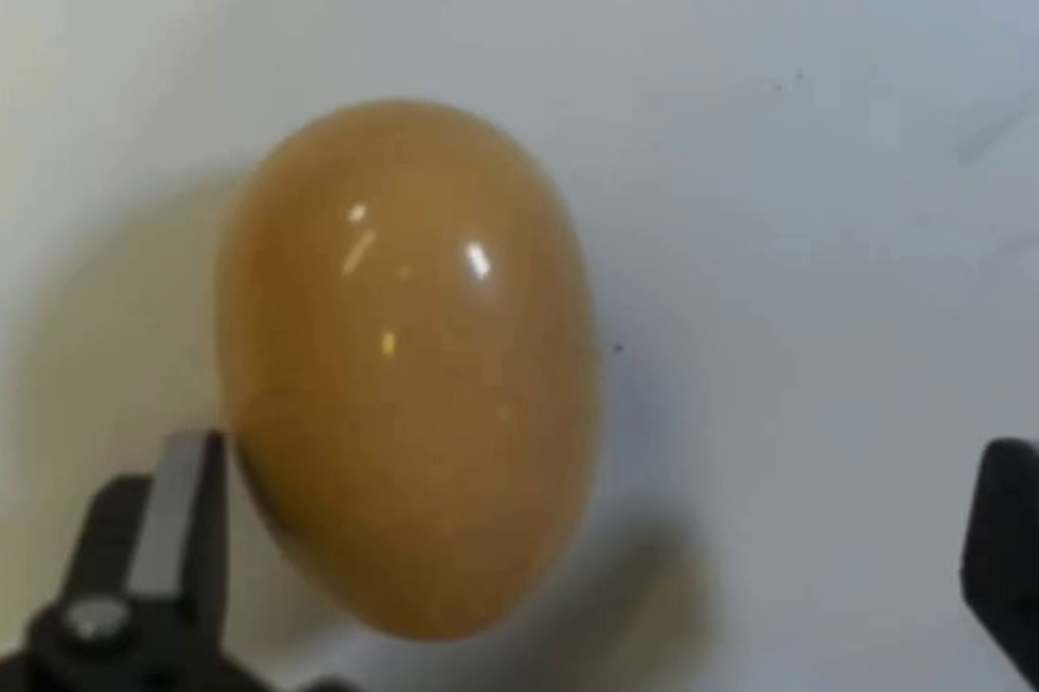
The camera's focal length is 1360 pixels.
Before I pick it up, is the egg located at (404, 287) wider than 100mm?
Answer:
no
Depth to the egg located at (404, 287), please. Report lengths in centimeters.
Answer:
Looks like 14.1cm.
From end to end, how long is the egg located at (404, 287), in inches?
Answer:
I'd guess 2.4in.
